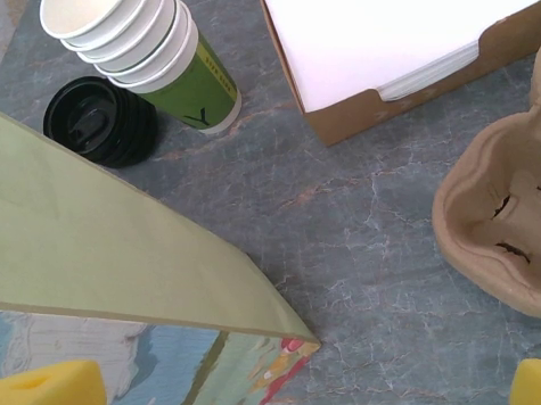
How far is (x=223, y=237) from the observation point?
1.361 feet

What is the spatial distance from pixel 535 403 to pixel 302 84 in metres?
0.322

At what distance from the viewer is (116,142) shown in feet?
1.490

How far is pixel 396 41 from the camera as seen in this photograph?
348 millimetres

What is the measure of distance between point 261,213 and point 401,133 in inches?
5.57

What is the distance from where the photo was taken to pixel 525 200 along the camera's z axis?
0.277m

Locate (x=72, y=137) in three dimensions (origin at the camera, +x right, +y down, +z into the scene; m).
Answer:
(-0.205, -0.068, 0.480)

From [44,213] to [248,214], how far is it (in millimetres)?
255

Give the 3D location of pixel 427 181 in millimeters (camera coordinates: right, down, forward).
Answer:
(125, -17, 347)

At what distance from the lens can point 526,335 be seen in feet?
0.923

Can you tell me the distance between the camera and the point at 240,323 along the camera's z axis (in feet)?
0.755

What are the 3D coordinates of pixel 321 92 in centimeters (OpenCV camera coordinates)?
(4.2, -8.9, 35.9)

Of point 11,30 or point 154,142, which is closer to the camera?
point 154,142

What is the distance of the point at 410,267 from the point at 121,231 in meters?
0.218

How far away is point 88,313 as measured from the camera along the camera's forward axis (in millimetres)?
143

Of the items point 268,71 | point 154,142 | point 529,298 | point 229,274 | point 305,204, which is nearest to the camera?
point 529,298

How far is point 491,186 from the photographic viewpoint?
269 millimetres

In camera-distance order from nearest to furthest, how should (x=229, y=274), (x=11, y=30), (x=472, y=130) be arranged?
(x=229, y=274) < (x=472, y=130) < (x=11, y=30)

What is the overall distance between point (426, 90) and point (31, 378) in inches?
13.44

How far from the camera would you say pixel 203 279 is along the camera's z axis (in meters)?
0.237

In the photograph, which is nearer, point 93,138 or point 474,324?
point 474,324

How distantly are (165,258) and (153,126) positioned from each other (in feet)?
0.971

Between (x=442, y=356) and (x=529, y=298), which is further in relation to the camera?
(x=442, y=356)
